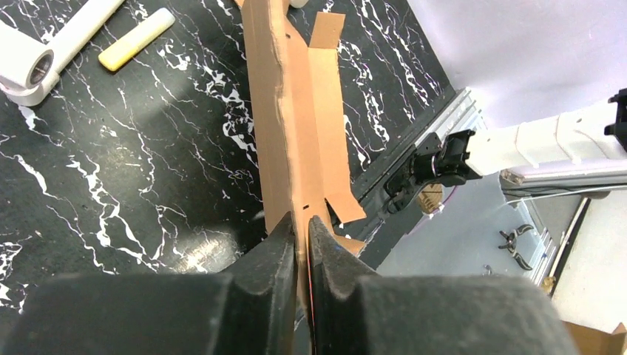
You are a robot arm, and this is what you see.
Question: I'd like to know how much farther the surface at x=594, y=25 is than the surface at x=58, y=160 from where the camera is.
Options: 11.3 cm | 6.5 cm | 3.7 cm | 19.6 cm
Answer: 19.6 cm

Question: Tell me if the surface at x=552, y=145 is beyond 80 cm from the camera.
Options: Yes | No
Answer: No

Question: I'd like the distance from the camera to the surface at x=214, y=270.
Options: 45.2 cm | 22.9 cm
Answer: 45.2 cm

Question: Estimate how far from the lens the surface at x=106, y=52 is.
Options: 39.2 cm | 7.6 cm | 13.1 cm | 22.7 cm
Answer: 39.2 cm

